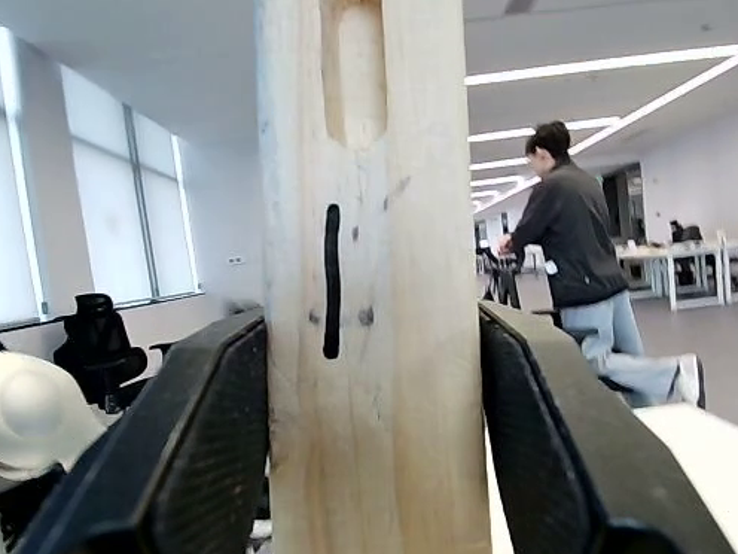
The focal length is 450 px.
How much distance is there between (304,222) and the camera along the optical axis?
8.4 centimetres

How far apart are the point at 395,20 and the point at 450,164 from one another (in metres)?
0.029

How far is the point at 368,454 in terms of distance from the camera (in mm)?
81

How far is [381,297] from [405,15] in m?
0.053

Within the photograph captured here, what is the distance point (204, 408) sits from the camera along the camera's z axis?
6.2cm

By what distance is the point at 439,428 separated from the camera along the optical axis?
0.266ft

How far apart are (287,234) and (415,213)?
0.079 feet

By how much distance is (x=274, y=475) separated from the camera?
85mm

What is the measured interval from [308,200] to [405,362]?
0.035m

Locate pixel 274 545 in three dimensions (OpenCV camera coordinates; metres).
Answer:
(-0.019, 0.053, 0.087)

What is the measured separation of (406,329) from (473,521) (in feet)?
0.124

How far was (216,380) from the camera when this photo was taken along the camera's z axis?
0.067 m

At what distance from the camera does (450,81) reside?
8.6 cm

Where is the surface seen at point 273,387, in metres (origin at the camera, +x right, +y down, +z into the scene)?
(-0.018, 0.021, 0.084)

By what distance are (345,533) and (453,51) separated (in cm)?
9.2

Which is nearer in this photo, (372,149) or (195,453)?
(195,453)

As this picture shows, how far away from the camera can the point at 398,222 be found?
3.24 inches

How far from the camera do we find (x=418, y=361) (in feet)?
0.265

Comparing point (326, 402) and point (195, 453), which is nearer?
point (195, 453)

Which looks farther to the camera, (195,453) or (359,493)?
(359,493)

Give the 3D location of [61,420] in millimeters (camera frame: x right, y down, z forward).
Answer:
(-183, 86, 264)
